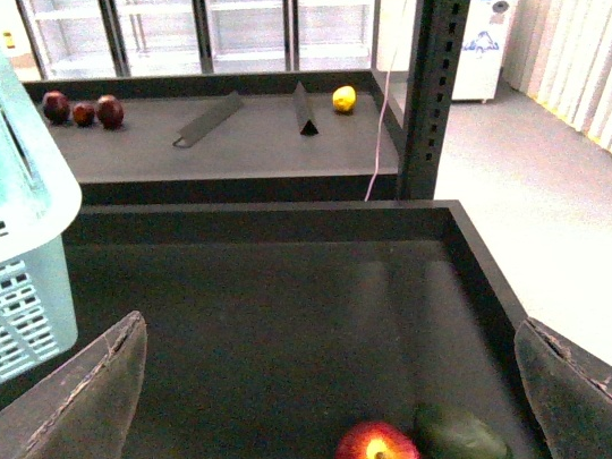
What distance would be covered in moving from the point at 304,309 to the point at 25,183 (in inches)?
15.75

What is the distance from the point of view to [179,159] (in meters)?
1.10

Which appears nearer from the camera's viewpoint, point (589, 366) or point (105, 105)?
point (589, 366)

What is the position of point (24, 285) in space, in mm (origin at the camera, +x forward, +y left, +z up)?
(266, 170, -34)

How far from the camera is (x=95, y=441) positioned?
0.08m

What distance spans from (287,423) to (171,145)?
2.817ft

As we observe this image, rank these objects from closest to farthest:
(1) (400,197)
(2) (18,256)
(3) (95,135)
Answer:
(2) (18,256)
(1) (400,197)
(3) (95,135)

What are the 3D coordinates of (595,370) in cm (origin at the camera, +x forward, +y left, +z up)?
(8.1, -5.1, -2.5)

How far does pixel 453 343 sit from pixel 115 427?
23.52 inches

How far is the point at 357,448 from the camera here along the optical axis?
0.42 m

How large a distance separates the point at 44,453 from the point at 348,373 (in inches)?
21.38

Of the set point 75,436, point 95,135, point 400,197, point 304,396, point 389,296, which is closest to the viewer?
point 75,436

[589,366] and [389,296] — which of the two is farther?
[389,296]

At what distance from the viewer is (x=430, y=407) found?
48.7cm

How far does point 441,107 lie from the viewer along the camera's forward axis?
0.71 m

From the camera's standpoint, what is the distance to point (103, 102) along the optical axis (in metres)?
1.27

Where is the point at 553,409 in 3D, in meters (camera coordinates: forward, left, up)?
(0.088, -0.048, -0.035)

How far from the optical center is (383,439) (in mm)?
427

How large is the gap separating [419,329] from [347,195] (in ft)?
1.10

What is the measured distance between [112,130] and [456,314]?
3.472 ft

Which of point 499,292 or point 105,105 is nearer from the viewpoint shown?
point 499,292

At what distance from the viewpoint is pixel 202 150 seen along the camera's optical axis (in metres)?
1.14

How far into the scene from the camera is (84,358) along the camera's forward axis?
3.11 inches
